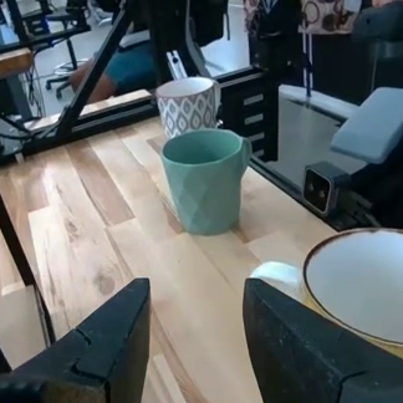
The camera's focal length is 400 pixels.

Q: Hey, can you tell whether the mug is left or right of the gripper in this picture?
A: right
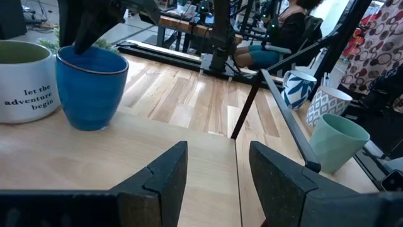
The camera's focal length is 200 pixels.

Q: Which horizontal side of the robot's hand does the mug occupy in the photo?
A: left
